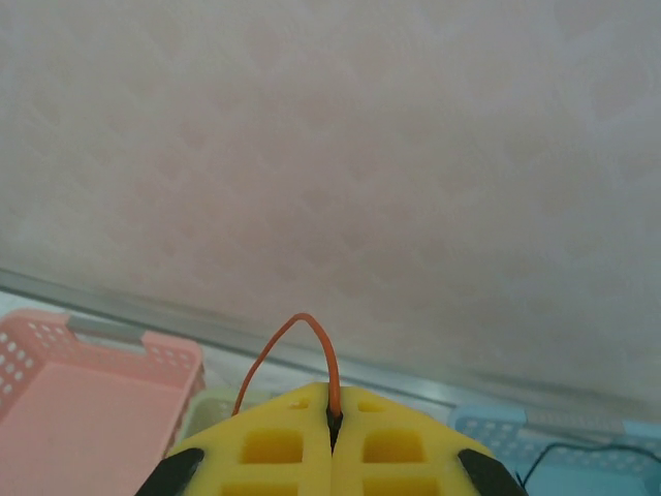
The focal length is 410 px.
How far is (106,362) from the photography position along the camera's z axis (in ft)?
1.375

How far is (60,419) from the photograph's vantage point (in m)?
0.402

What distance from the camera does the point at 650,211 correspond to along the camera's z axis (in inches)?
9.83

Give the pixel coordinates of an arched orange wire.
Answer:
[333, 371]

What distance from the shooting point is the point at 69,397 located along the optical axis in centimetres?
41.8

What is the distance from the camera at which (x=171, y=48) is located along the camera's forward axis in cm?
25.4

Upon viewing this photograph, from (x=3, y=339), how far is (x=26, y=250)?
15.3 cm

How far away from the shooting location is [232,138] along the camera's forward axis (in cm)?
29.2

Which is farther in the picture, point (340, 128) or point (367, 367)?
point (367, 367)

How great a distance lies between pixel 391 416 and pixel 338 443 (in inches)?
0.52

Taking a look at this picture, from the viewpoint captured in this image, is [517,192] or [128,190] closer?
[517,192]

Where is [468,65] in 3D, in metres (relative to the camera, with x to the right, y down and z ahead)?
(0.074, -0.099, 0.216)

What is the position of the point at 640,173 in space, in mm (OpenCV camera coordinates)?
(180, -45, 234)

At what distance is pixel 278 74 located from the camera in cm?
24.8

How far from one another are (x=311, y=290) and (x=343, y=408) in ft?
1.060

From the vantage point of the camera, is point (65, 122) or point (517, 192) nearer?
point (517, 192)

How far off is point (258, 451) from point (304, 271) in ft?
1.010

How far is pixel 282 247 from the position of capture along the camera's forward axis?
0.363m
